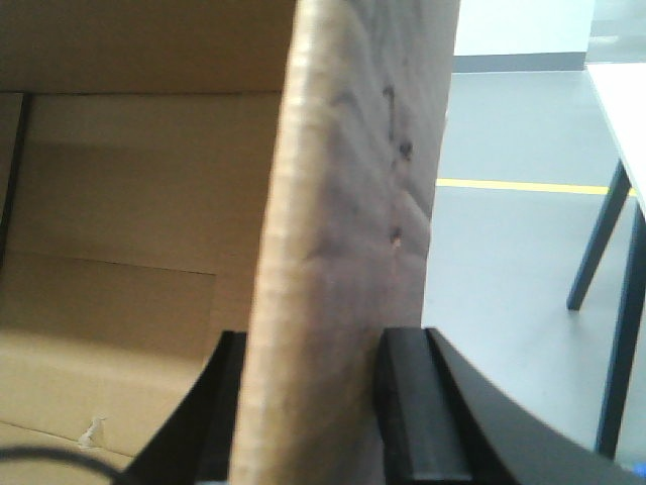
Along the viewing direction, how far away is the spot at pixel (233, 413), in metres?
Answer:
0.081 m.
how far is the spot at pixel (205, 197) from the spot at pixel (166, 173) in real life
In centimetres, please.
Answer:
3.7 cm.
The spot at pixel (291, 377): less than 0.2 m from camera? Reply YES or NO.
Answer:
YES.
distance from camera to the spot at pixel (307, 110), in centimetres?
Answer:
7.4 cm.
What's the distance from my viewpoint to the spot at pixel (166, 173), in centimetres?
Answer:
36.1 cm.
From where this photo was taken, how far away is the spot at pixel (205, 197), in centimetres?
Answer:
35.1 cm.
